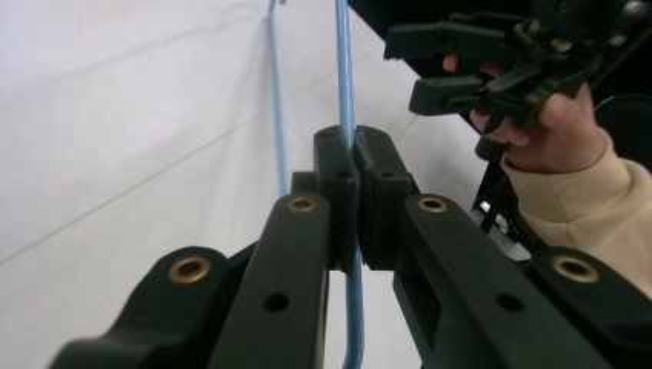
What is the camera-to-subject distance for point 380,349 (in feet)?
0.688

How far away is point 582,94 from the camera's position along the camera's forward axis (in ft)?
0.746

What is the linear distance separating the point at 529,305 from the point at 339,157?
0.202 ft

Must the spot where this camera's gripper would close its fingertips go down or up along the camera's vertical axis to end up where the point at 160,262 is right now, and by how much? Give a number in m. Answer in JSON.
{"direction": "down", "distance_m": 0.019}

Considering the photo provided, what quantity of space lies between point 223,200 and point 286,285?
0.518 ft

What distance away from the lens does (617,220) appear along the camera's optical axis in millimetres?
257

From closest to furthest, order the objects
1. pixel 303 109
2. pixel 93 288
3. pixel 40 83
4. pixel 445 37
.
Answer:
1. pixel 93 288
2. pixel 40 83
3. pixel 445 37
4. pixel 303 109

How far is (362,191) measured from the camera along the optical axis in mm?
95

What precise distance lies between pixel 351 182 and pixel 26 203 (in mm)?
157

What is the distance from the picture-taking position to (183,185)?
0.641 ft

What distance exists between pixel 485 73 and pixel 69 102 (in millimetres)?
280

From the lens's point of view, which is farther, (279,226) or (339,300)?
(339,300)

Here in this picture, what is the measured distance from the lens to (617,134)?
3.112 ft

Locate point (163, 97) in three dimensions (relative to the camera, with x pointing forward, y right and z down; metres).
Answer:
(0.218, -0.106, -0.057)

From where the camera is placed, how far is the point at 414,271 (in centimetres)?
8.2

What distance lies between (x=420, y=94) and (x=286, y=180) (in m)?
0.106

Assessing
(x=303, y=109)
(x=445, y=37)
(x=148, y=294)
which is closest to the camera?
(x=148, y=294)

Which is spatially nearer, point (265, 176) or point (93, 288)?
point (93, 288)

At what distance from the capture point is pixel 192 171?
0.666 ft

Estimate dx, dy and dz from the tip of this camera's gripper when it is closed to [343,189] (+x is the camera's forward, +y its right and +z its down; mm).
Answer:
(-20, 0, 6)

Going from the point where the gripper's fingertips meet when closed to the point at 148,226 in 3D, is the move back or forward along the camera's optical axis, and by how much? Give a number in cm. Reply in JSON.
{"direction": "forward", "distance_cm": 6.6}

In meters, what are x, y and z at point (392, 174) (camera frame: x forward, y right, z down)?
(0.088, 0.018, -0.003)

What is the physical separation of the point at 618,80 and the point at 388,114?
3.228 ft

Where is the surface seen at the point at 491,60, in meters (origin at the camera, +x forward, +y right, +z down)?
(0.250, 0.124, -0.093)

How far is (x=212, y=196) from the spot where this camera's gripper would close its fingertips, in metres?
0.120

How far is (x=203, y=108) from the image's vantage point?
0.759 feet

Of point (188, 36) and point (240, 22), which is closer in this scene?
point (188, 36)
